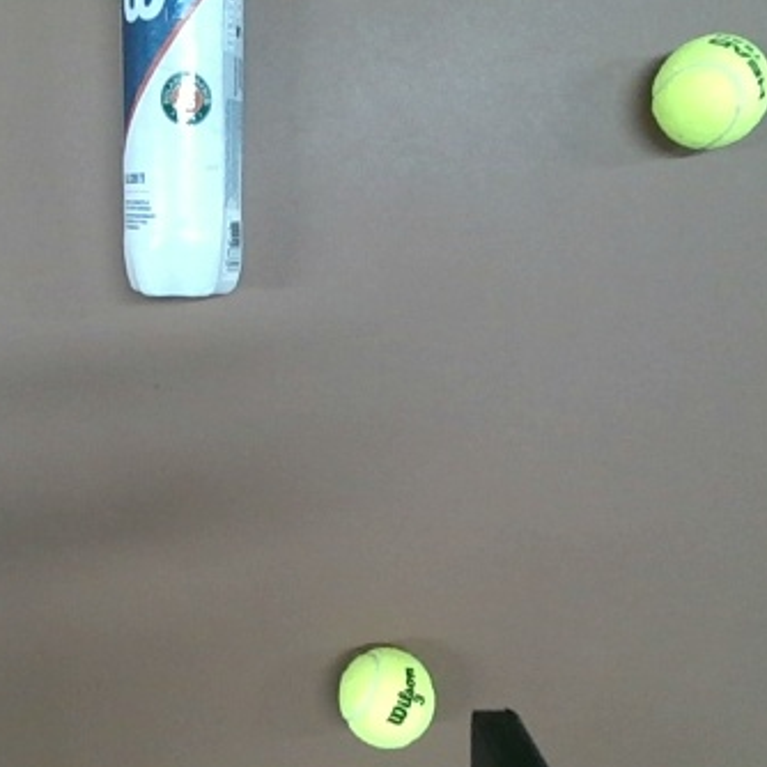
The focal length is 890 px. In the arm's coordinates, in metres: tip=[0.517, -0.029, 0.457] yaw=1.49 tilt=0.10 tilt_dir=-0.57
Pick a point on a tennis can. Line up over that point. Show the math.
Tennis can: pixel (182, 111)
Going straight down, the gripper lands at: (278, 352)
Offset right in the image ≈ -0.053 m
Offset up in the image ≈ 0.153 m
Image right, in the arm's axes = (cos(yaw), sin(yaw)) = (cos(1.49), sin(1.49)) = (0.081, 0.997)
Image up, in the arm's axes = (-sin(yaw), cos(yaw)) = (-0.997, 0.081)
Move = offset right * image right + offset up * image up = -0.053 * (0.081, 0.997) + 0.153 * (-0.997, 0.081) = (-0.157, -0.040) m
New position = tip + move = (0.517, -0.029) + (-0.157, -0.040) = (0.360, -0.069) m
Distance to move = sqrt((-0.157)^2 + (-0.040)^2) = 0.162 m
Lined up before moving (within 0.02 m)? 0.162 >= 0.02, so no
